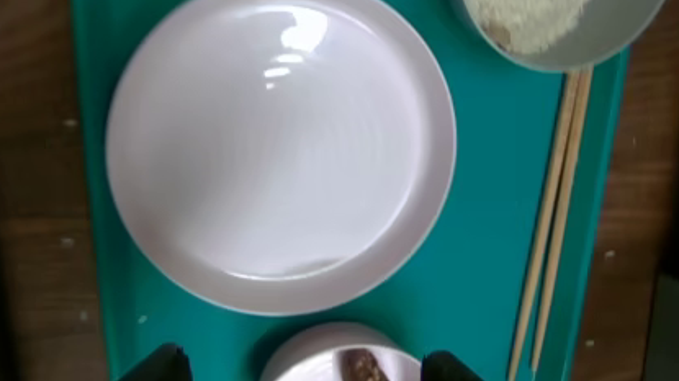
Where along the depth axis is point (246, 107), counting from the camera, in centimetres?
28.4 cm.
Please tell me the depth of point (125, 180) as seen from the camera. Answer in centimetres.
26.9 cm.
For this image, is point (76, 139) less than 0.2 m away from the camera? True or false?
False.
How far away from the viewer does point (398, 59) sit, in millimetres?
283 mm.
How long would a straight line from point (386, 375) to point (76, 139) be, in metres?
0.231 m.
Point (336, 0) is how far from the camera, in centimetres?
26.6 cm.
